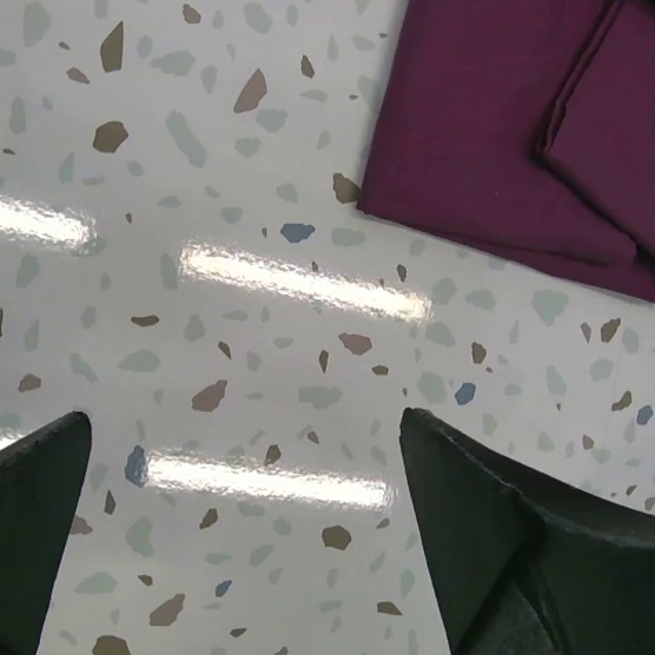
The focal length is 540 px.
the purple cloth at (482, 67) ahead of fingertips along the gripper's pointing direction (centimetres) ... 23.5
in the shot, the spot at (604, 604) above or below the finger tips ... below
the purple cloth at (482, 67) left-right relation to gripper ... right
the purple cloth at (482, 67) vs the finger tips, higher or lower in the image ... higher
